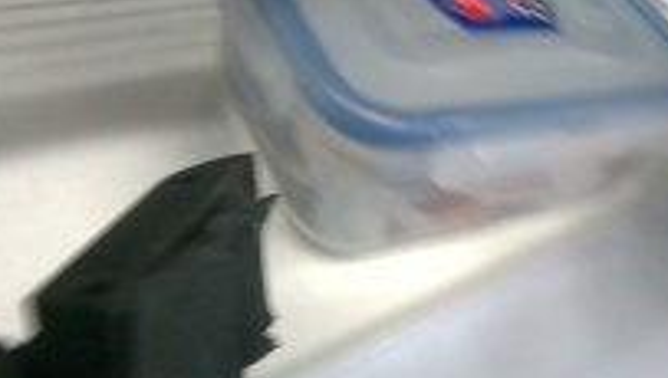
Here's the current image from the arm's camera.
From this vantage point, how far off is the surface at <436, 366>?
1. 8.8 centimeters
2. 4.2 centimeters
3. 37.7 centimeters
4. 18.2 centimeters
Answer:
4
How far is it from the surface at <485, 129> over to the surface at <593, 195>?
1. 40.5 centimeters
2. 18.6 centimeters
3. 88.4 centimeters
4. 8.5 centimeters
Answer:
4
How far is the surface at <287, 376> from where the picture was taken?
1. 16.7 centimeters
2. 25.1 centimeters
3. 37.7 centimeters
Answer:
1
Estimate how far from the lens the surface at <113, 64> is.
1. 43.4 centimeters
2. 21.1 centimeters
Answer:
2
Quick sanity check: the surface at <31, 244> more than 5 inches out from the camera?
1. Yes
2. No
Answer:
1
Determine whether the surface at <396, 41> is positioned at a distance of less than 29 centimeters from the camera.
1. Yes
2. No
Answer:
1
